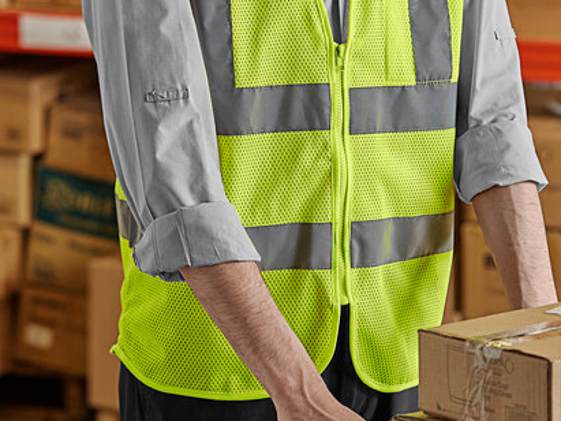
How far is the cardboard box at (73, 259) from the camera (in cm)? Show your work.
Endpoints: (28, 233), (118, 255)
True size ≈ 26.9 cm
Size in pixels = √((118 − 28)² + (255 − 233)²) = 93 px
Focal length ≈ 2380 px
Depth = focal length × true size ÷ size in pixels = 2380 × 26.9 ÷ 93 = 688.4 cm
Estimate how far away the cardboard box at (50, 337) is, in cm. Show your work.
Endpoints: (50, 288), (50, 373)
True size ≈ 25.0 cm
Size in pixels = 373 − 288 = 85 px
Depth = focal length × true size ÷ size in pixels = 2380 × 25.0 ÷ 85 = 700.0 cm
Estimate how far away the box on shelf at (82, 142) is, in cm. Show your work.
Endpoints: (95, 89), (95, 179)
True size ≈ 25.6 cm
Size in pixels = 179 − 89 = 90 px
Depth = focal length × true size ÷ size in pixels = 2380 × 25.6 ÷ 90 = 677.0 cm
